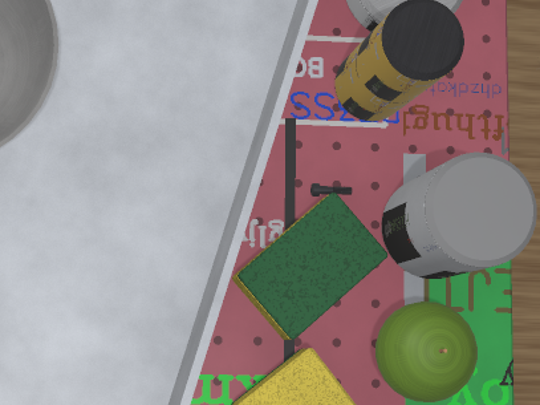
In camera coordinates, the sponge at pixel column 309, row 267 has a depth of 843 mm.
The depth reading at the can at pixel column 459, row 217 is 784 mm.
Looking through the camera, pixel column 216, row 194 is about 867 mm away.
